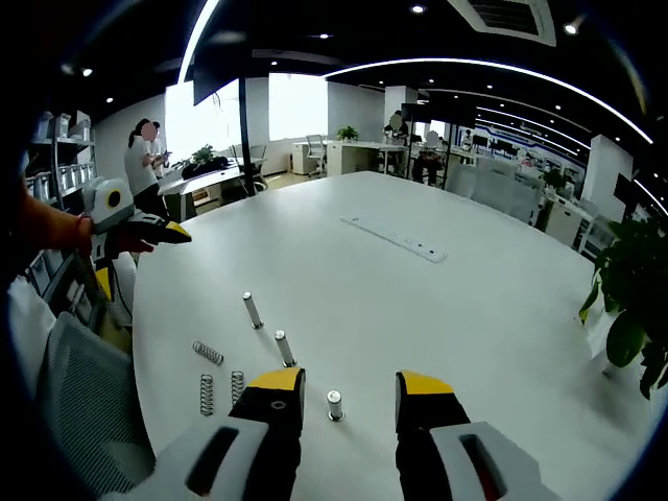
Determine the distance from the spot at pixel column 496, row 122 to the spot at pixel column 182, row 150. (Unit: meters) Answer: 7.83 m
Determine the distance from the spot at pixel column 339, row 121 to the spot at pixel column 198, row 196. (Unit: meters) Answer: 3.99 m
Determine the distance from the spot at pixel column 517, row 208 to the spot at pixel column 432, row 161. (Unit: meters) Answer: 4.02 m
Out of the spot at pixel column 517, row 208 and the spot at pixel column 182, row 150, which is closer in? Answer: the spot at pixel column 517, row 208
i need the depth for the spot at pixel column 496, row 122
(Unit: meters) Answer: 4.19 m
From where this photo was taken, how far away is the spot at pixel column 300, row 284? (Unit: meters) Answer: 0.38 m
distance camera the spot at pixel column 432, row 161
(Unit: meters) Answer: 4.02 m
